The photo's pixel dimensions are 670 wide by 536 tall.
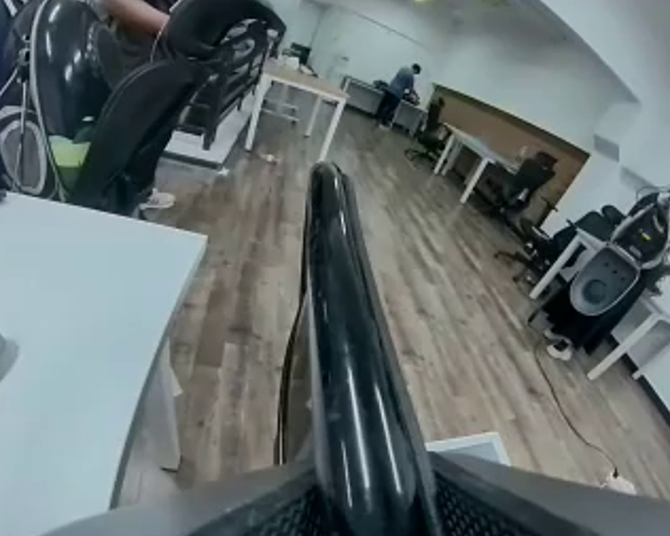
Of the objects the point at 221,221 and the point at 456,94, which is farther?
the point at 456,94

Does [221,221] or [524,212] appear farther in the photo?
[524,212]

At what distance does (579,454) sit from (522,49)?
5557 mm

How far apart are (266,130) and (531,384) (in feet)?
11.91

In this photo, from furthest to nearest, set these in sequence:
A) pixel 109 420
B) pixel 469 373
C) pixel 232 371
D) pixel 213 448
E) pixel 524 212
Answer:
1. pixel 524 212
2. pixel 469 373
3. pixel 232 371
4. pixel 213 448
5. pixel 109 420

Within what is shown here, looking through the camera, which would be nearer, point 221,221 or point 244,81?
point 221,221

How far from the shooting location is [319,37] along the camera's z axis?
5.44m

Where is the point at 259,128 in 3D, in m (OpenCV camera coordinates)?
(-0.896, -1.636, 3.626)

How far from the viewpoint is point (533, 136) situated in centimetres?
383.2

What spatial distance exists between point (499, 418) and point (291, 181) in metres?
2.31

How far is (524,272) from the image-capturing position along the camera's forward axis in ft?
9.22

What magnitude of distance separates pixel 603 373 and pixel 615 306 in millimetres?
874

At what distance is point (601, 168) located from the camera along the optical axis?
2728mm

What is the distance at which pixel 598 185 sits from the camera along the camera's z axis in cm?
274.2

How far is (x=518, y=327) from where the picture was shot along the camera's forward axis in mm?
2056

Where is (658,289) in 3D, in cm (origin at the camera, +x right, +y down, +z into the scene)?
(233.5, 9.7, 162.6)

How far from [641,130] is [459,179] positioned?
3.11m

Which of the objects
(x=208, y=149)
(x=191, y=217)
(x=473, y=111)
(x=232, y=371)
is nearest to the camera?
(x=232, y=371)

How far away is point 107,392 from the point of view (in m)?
0.23

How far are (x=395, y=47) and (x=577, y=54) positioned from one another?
3.34m

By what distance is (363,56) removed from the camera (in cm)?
557.2

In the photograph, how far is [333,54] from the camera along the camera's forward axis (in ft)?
18.39

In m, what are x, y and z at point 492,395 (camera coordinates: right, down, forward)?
(0.812, 0.658, 1.437)
